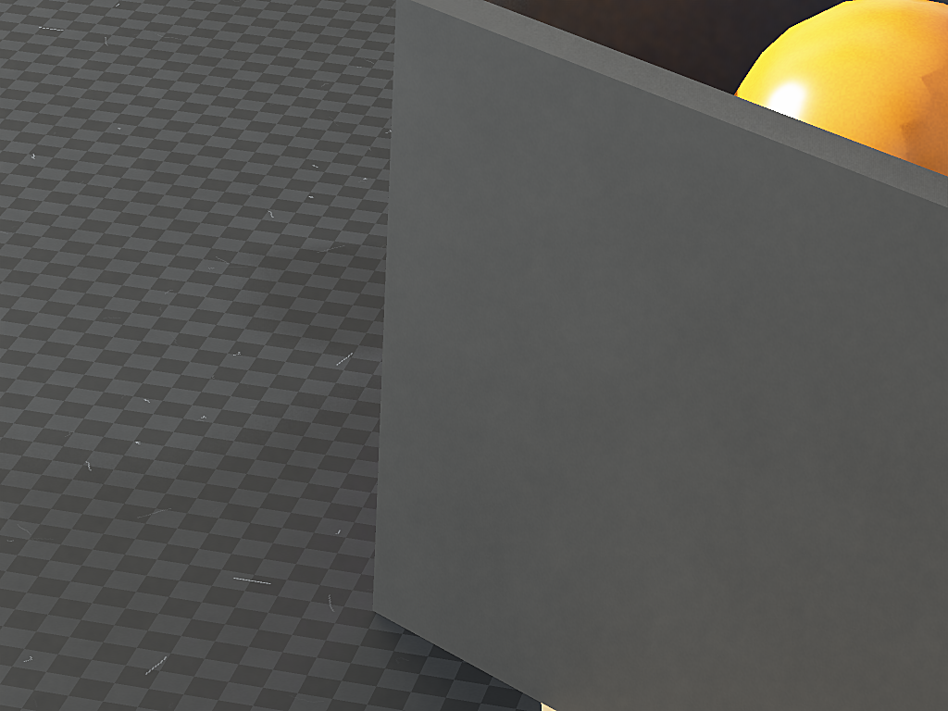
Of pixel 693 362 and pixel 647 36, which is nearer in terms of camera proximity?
pixel 693 362

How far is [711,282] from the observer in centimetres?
77.3

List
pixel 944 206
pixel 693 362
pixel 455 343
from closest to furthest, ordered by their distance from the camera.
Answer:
1. pixel 944 206
2. pixel 693 362
3. pixel 455 343

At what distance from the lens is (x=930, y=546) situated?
0.749m

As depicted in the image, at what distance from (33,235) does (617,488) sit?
340mm

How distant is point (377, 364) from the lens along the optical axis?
1025mm

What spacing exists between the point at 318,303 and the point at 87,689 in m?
0.236

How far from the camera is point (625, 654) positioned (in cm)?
82.9

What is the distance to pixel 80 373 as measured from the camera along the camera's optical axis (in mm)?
1010

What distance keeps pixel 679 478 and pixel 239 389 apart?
0.783 ft

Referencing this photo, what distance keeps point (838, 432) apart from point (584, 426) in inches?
3.11

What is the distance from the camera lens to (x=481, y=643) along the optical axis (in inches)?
34.10

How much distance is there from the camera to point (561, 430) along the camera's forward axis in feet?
2.697

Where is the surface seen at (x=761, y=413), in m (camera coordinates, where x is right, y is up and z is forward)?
(0.065, -0.013, 0.774)

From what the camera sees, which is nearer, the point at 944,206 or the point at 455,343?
the point at 944,206

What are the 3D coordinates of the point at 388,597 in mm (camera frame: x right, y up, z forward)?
(-22, -63, 887)

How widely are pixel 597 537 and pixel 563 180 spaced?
89 millimetres

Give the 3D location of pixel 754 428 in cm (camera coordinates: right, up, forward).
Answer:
(6.3, -1.6, 77.7)

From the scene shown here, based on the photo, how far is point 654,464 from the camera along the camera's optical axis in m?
0.803

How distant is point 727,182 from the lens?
0.761 metres

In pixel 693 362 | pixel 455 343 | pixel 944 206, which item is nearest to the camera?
pixel 944 206

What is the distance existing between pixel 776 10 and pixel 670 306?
153mm
